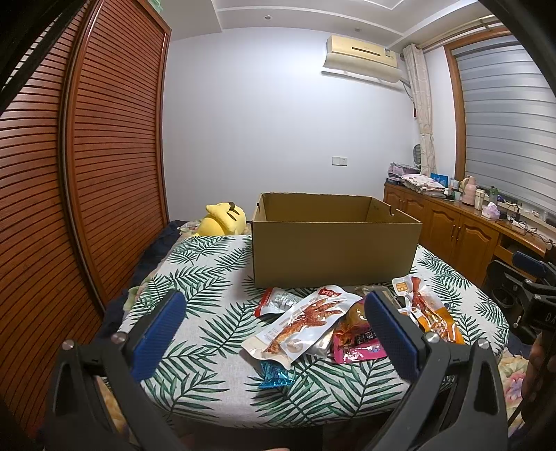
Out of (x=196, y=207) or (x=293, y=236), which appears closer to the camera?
(x=293, y=236)

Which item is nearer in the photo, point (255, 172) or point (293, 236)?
point (293, 236)

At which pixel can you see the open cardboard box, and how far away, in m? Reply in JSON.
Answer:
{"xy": [333, 256], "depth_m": 0.338}

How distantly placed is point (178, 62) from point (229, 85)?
0.701 metres

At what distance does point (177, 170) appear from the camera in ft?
6.631

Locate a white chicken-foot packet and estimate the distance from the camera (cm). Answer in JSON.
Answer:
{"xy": [302, 323], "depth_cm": 24.8}

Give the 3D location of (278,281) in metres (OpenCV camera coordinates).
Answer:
(0.006, 0.088, 0.357)

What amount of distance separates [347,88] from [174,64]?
1.897 m

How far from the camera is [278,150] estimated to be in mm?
2035

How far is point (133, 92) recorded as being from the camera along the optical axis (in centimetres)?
67.4

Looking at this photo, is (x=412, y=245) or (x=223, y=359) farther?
(x=412, y=245)

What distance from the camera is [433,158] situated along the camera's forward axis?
1672 millimetres

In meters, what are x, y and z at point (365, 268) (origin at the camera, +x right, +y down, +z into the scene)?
(0.159, 0.067, 0.350)

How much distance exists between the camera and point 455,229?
1163 mm

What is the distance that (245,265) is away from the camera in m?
0.439

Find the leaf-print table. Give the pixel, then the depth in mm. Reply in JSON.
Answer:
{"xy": [209, 374], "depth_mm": 191}

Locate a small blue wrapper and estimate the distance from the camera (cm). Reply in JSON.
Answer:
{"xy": [274, 376], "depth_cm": 17.9}

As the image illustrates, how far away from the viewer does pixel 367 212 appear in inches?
21.74

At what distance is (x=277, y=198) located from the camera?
541mm

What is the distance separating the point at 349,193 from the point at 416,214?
2.638 ft

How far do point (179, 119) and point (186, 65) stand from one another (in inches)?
25.48

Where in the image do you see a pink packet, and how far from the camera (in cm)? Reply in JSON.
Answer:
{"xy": [358, 343], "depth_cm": 23.0}
